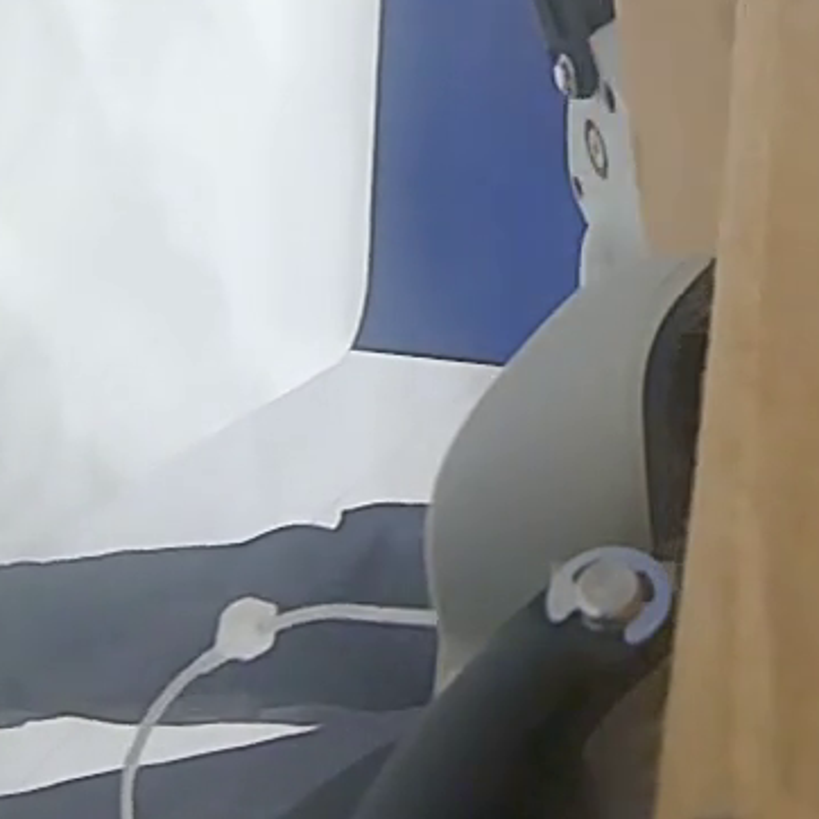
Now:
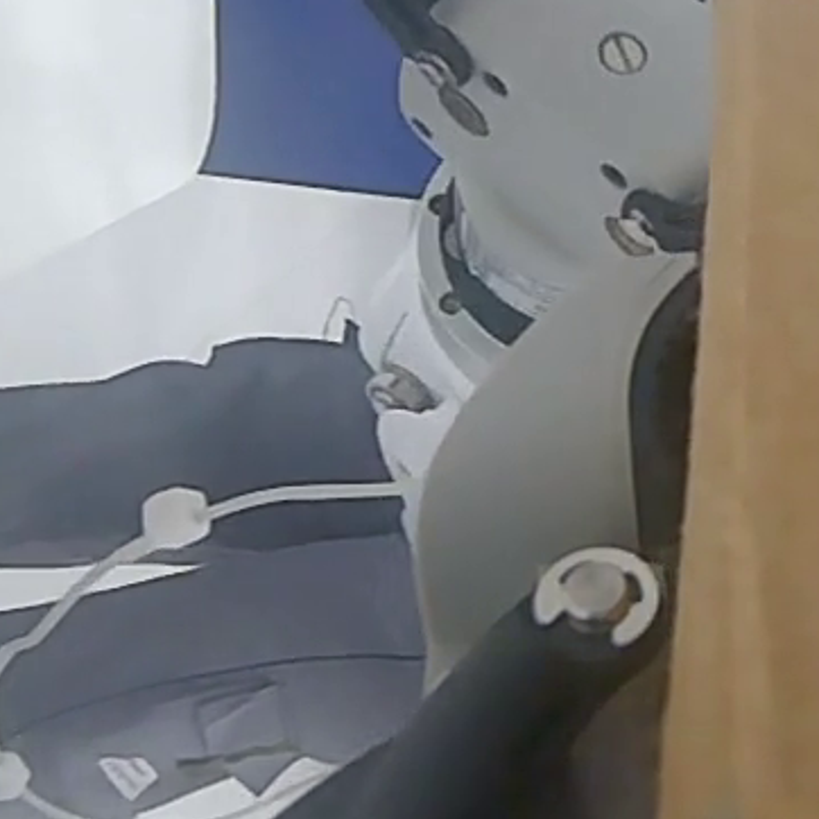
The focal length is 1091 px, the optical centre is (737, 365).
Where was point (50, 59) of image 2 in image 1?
[232, 256]
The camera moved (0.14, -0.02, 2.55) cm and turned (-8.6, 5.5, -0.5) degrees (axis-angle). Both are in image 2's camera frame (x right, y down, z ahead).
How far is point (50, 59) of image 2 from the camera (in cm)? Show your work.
Same point in image 1: (232, 256)
Lens distortion: too large to triangulate
Depth ≈ 41.5 cm
